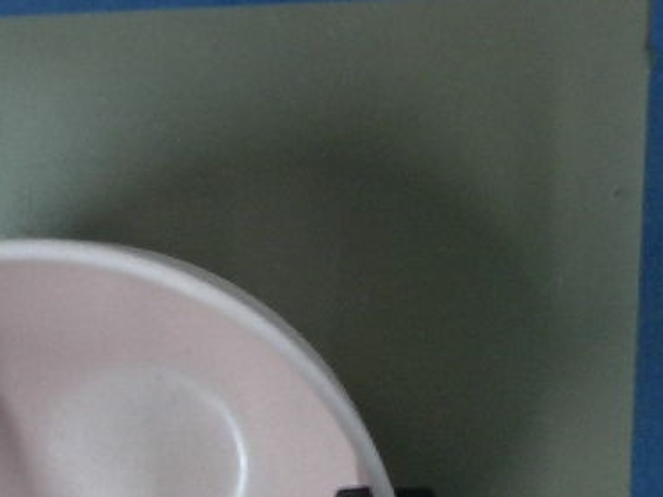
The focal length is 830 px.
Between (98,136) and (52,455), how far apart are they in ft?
0.23

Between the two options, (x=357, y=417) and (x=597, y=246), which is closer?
(x=357, y=417)

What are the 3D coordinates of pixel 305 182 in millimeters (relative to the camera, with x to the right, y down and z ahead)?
(-5, -14, 171)

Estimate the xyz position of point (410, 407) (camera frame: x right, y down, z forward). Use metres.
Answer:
(0.017, 0.035, 0.182)

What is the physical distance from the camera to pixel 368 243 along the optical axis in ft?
0.57

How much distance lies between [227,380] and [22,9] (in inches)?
3.36

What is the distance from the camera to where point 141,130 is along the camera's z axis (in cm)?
16.8

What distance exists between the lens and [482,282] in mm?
176

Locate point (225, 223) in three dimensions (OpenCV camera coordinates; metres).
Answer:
(-0.022, -0.005, 0.172)

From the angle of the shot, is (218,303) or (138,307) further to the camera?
(138,307)

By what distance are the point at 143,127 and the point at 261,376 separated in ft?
0.18

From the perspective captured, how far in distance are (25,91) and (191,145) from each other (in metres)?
0.04

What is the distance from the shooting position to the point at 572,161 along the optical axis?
0.17m

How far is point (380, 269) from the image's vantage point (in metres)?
0.17

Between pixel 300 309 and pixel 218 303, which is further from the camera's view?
pixel 300 309

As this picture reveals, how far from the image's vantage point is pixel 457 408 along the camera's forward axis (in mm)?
182

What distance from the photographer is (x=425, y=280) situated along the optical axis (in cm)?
17.5

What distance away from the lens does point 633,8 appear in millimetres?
163

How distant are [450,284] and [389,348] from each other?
0.063ft

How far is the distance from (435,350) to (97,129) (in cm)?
8.5

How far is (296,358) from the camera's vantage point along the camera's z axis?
140 mm
